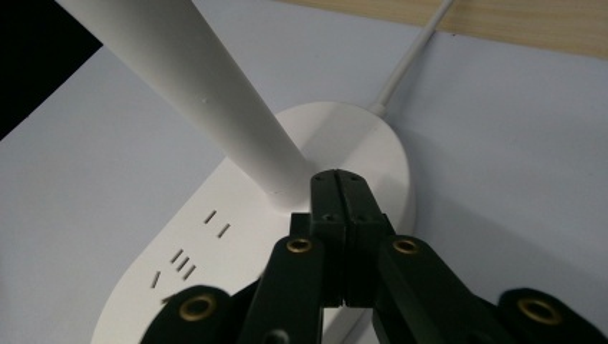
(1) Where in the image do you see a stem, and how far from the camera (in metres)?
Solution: (215, 92), 0.08 metres
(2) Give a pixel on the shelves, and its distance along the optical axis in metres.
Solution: I don't see the shelves anywhere in the frame.
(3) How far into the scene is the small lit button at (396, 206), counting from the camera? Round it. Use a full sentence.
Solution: I can't answer that: there isn't a small lit button in the photo.
